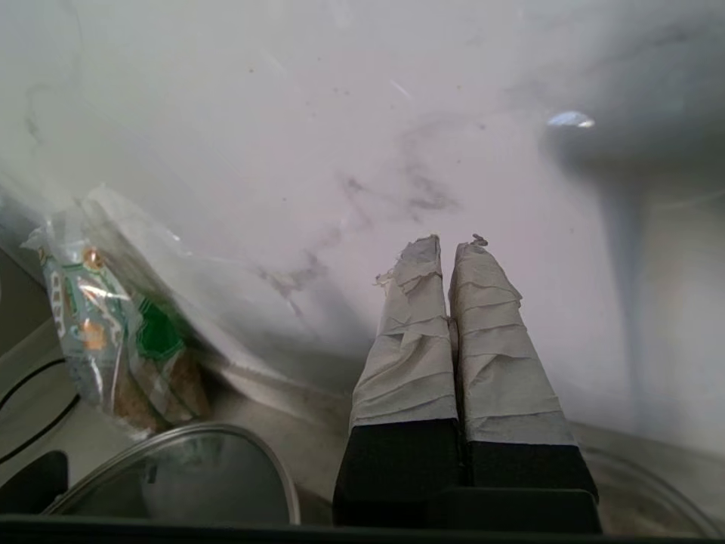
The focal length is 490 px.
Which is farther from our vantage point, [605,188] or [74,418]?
[74,418]

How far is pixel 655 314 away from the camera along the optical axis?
15.7 centimetres

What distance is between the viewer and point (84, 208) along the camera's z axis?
44.9cm

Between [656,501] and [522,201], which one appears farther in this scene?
[656,501]

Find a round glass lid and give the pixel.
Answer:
[211, 477]

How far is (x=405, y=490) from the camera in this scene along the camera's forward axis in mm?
70

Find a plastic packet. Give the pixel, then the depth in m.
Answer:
[114,333], 0.480 m

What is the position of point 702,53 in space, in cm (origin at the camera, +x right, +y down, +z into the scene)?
(7.5, -4.8, 10.3)

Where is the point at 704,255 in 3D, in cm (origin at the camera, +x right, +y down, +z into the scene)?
(9.7, -0.5, 13.2)

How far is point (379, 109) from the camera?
170 millimetres

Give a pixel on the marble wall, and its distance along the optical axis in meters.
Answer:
[287,113], 0.200 meters

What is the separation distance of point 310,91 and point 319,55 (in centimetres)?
1.7

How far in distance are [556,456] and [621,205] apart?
3.66 inches

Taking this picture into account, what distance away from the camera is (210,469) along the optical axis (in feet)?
1.11

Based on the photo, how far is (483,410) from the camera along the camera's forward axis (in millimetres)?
81

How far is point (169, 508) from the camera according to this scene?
1.143 ft

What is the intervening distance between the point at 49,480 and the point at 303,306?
229mm

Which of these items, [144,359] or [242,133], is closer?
[242,133]

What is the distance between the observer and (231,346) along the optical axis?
0.48 meters

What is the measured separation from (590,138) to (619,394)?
0.375 ft
